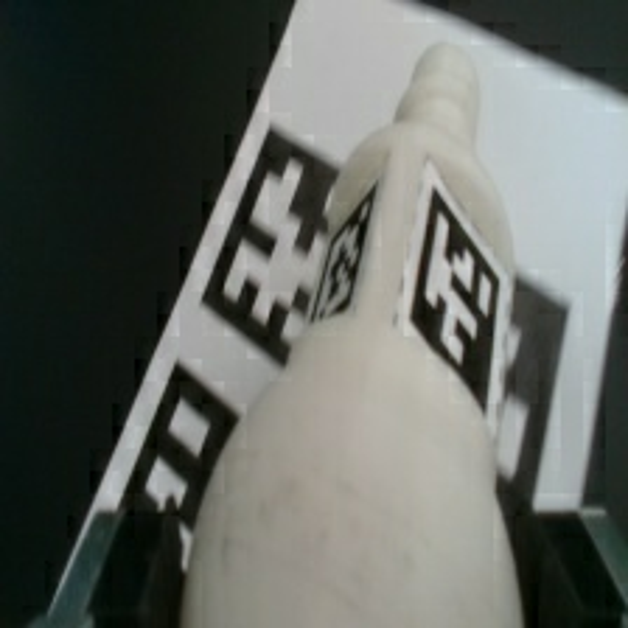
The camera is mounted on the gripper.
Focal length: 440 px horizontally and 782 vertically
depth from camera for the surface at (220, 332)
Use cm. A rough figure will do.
15 cm.
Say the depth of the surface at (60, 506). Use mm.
142 mm.
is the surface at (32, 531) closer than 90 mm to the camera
Nope.
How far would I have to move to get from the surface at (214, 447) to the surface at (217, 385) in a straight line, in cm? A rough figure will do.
1 cm.
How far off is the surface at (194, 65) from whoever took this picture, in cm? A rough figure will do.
19 cm.
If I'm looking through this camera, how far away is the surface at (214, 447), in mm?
139 mm.
